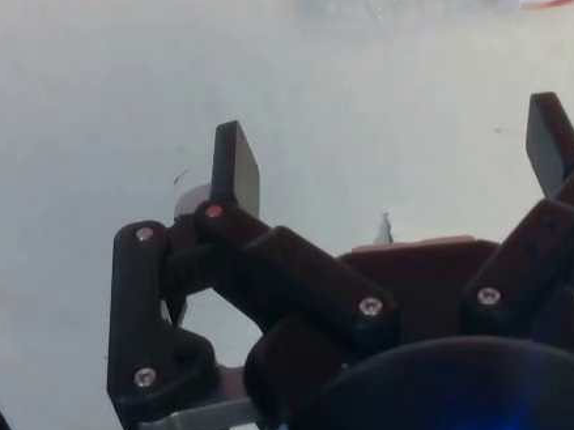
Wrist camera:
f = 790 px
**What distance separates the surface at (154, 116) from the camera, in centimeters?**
around 54.5 cm

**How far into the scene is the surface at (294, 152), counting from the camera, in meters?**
around 0.559 m

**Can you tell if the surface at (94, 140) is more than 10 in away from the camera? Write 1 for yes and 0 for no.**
1

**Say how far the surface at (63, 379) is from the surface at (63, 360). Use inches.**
around 1.1 in

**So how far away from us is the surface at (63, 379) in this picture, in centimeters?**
around 71.7 cm

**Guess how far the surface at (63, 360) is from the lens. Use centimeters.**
around 70.1 cm

